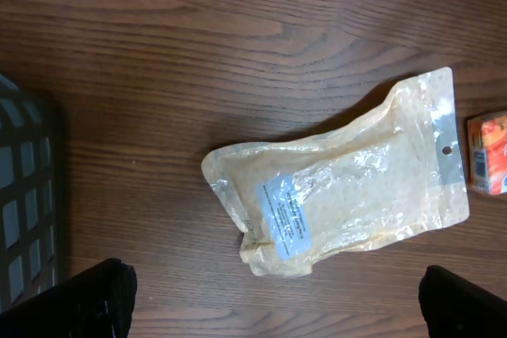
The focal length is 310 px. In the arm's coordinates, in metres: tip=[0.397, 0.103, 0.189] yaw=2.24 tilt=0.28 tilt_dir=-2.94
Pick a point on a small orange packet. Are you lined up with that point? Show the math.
Small orange packet: pixel (501, 131)
Spot straight below the gripper: (248, 169)
Offset right in the image ≈ 0.235 m
Offset up in the image ≈ 0.031 m
Image right, in the arm's axes = (cos(yaw), sin(yaw)) = (cos(2.24), sin(2.24)) = (-0.620, 0.784)
Image up, in the arm's axes = (-sin(yaw), cos(yaw)) = (-0.784, -0.620)
Move = offset right · image right + offset up · image up = 0.235 · (-0.620, 0.784) + 0.031 · (-0.784, -0.620) = (-0.170, 0.165) m
Goal = tip + move = (0.397, 0.103) + (-0.170, 0.165) = (0.227, 0.268) m
Distance to move = √((-0.170)² + 0.165²) = 0.237 m
Lined up (within 0.02 m)? 0.237 ≥ 0.02, so no
